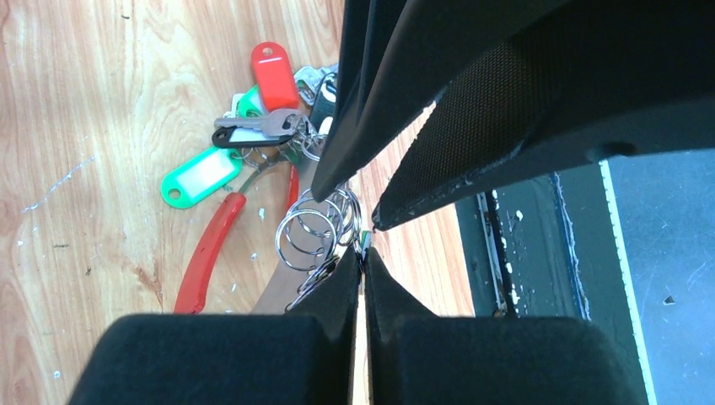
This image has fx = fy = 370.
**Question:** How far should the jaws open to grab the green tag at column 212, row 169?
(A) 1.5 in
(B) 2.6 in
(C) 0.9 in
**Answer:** (C)

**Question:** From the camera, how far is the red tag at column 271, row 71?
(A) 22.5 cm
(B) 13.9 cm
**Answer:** (A)

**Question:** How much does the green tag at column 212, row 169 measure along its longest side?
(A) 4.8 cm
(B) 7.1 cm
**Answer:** (A)

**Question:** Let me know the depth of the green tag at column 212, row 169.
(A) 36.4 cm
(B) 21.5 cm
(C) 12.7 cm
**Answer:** (B)

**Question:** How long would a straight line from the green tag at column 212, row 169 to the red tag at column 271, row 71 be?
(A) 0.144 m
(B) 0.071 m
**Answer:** (B)

